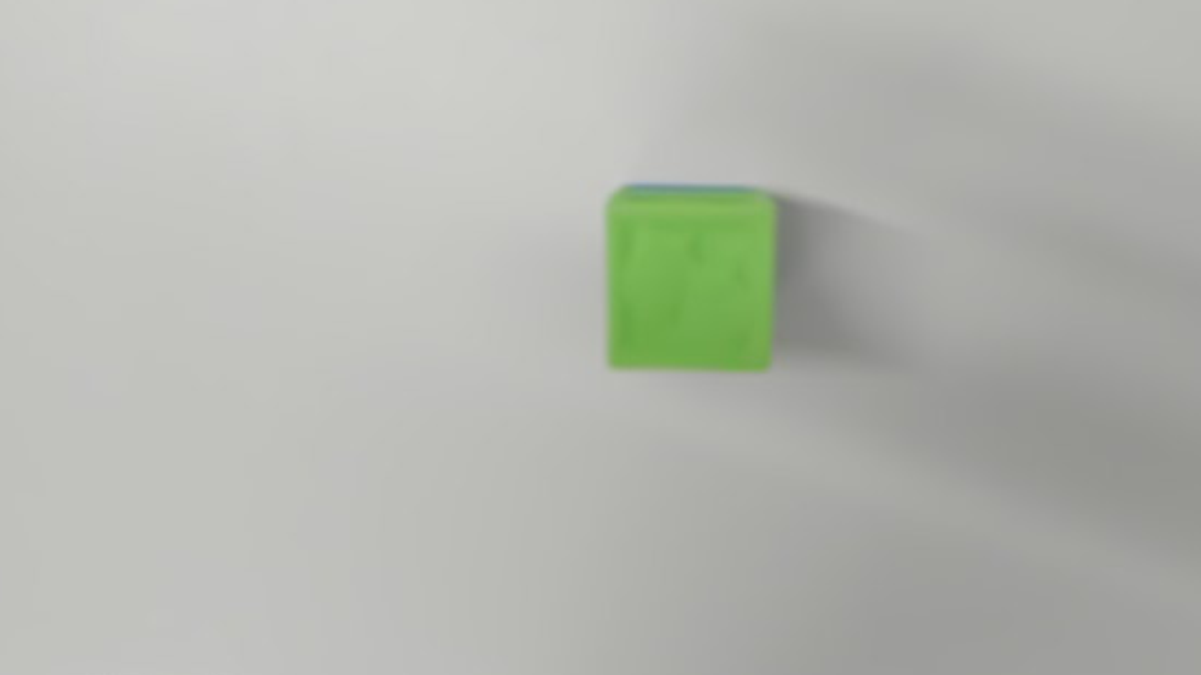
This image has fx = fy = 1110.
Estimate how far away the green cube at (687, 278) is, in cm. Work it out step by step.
Real span ≈ 5.2 cm
Opposite edges: (610, 278), (773, 278)
Span in the image = 773 - 610 = 163 px
Depth = focal length · real span / span in the image = 1110 · 5.2 / 163 = 35.4 cm
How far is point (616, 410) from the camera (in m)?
0.476
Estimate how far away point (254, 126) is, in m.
0.443
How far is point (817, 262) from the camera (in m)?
0.457
